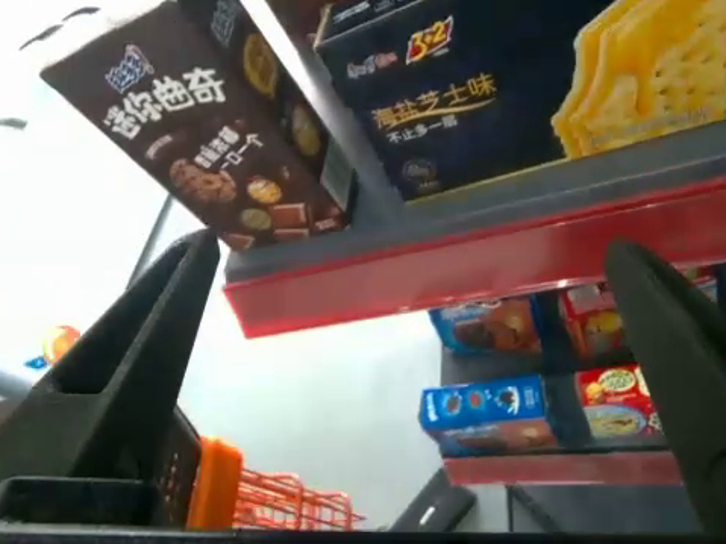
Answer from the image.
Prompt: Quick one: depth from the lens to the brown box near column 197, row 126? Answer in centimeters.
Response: 17.4 centimeters

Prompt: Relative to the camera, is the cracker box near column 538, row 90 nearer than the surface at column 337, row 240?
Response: Yes

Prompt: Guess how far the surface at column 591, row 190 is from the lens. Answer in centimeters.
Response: 18.1 centimeters

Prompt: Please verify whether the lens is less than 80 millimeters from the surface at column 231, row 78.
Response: No

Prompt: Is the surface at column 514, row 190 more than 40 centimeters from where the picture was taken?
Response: No

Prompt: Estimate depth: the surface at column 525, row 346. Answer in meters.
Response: 0.520 meters

